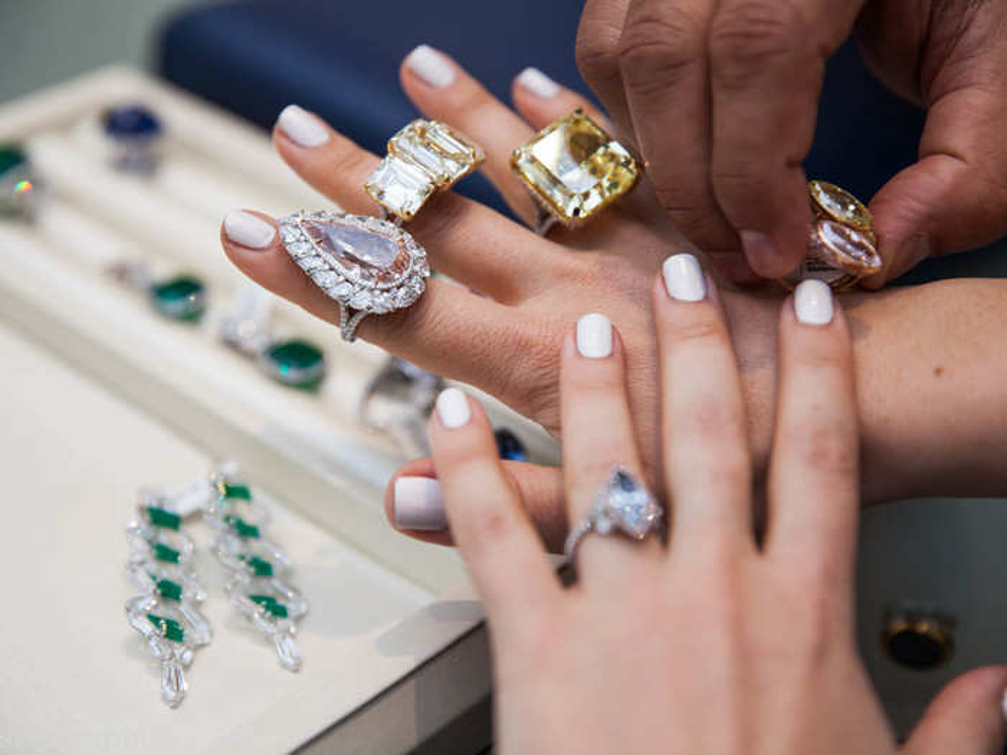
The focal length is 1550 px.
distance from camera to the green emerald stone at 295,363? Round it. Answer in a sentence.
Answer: The green emerald stone at 295,363 sits about 41 centimetres away.
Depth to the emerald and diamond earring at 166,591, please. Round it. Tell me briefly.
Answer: About 35 centimetres from the camera.
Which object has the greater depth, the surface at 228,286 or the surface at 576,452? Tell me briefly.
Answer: the surface at 228,286
